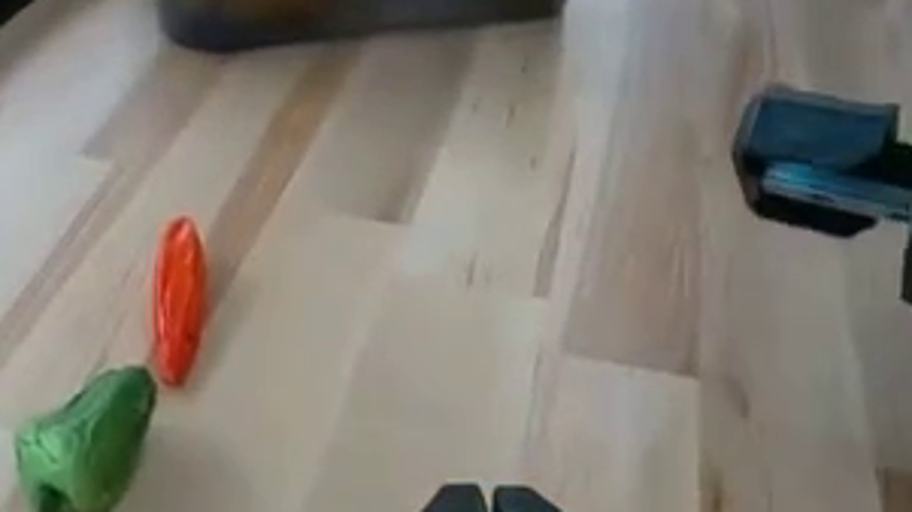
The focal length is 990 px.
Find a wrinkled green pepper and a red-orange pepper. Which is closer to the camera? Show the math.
Wrinkled green pepper: pixel (80, 443), depth ~ 20.7 cm
Red-orange pepper: pixel (180, 249), depth ~ 27.4 cm
Compare the depths: 20.7 < 27.4
Answer: wrinkled green pepper
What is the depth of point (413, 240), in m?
0.304
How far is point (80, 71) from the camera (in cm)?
36.8
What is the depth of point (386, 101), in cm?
36.5
